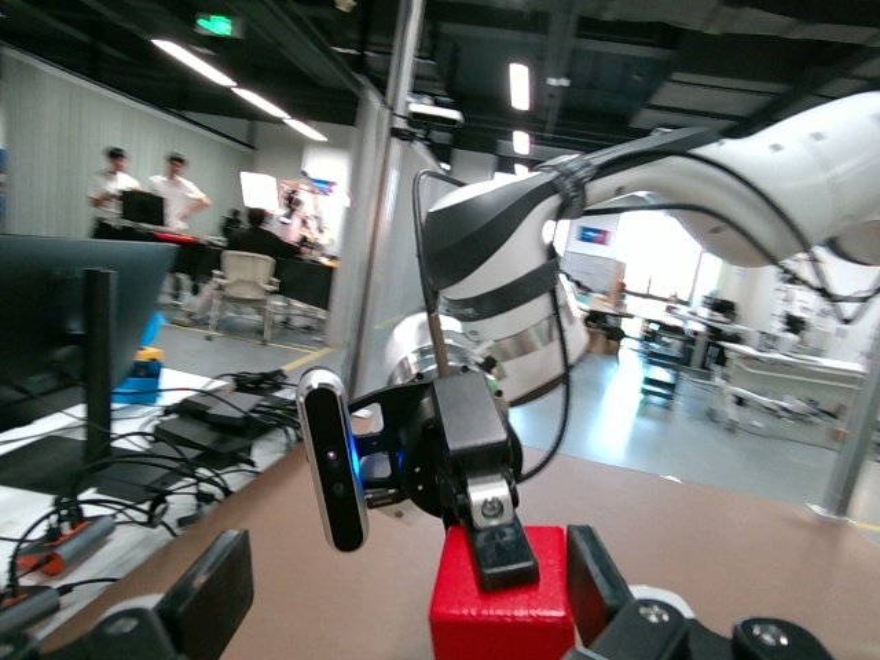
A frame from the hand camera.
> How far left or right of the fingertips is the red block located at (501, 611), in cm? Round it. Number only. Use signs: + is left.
-3
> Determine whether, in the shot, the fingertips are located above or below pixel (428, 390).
below
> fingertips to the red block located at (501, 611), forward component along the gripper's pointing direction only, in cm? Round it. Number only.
4
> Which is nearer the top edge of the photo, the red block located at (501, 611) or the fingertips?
the fingertips
